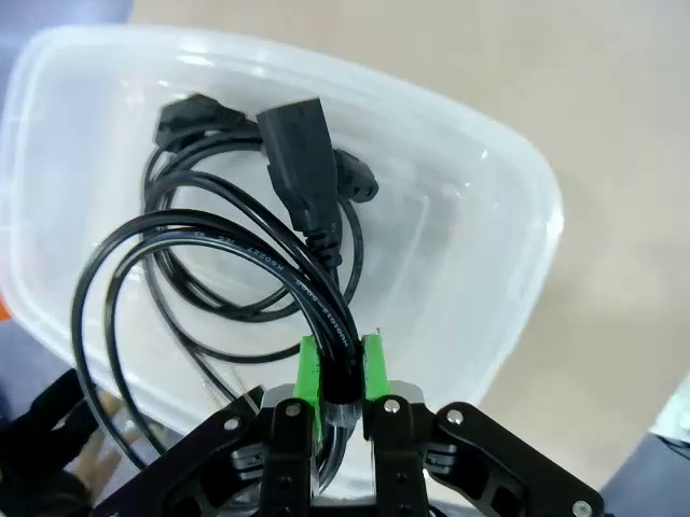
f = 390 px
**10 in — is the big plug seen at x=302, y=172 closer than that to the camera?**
yes

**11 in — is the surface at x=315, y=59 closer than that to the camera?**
yes

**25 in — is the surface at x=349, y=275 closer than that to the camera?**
yes

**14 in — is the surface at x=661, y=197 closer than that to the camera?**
yes

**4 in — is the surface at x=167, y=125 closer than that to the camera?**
no

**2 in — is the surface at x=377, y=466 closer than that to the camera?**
no

